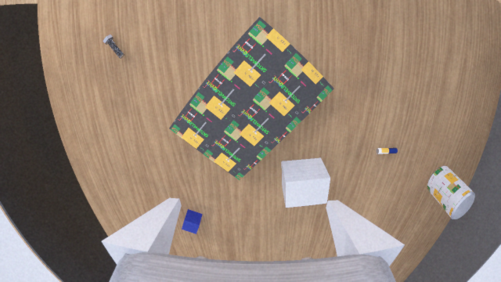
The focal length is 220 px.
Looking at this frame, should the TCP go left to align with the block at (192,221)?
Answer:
Yep.
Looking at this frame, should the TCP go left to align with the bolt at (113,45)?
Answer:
Yep.
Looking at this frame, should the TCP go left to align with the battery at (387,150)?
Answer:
Nope.
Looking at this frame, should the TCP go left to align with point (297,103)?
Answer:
Nope.
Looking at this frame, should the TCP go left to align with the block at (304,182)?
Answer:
Nope.
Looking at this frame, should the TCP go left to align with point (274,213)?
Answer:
Nope.
